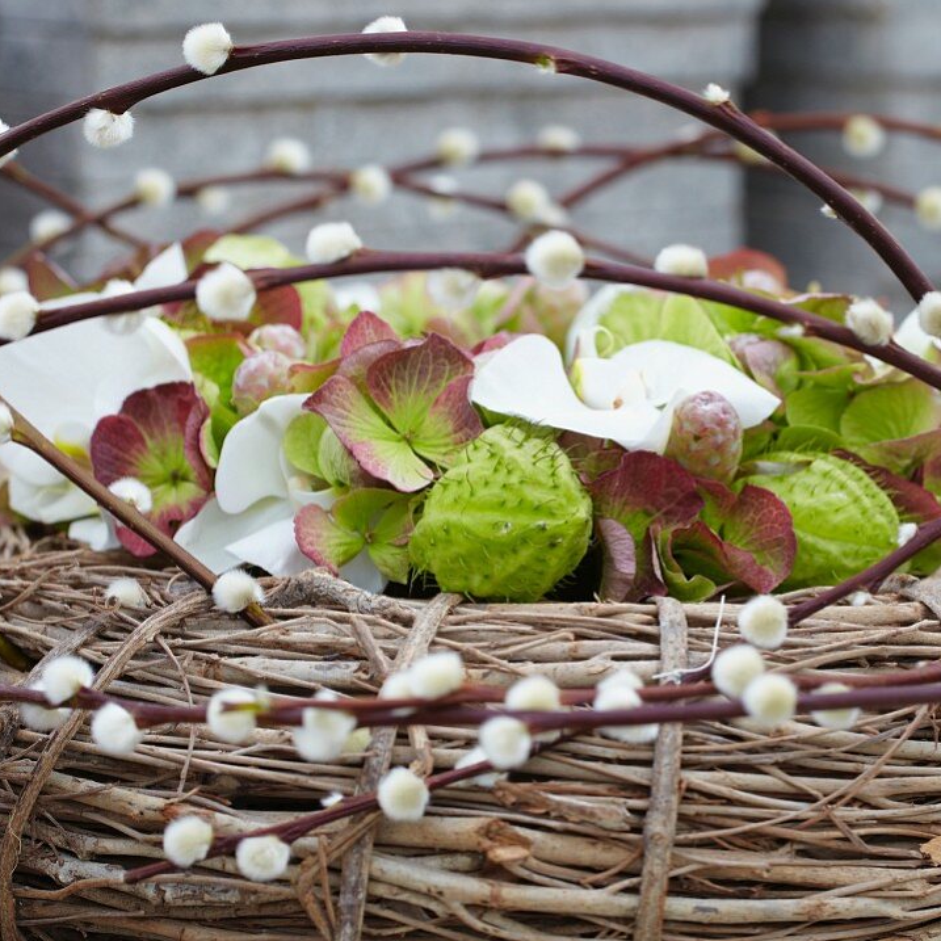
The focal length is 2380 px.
Estimate depth: the green asclepias pod at (504, 519). No need to be exact. 64 cm
Any idea how far the white orchid flower at (610, 389) is from the pink flower bud at (706, 435)? No need to be exact. 4 cm
how far away is the white petal at (551, 394) from the camera in this shot
No need to be exact. 67 cm
